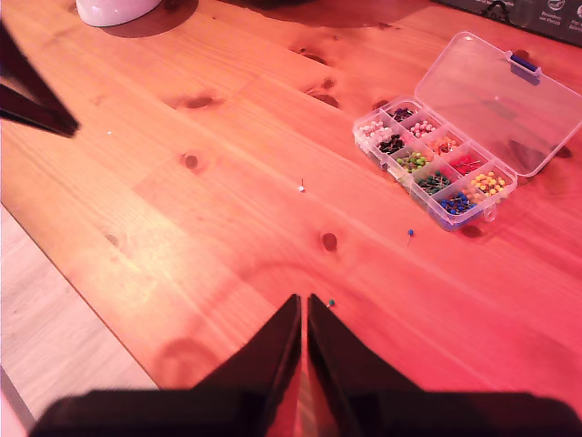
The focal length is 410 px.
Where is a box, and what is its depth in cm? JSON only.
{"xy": [506, 117], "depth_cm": 33.9}
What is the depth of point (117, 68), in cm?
48.5
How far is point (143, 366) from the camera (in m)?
0.272
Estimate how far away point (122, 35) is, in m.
0.530
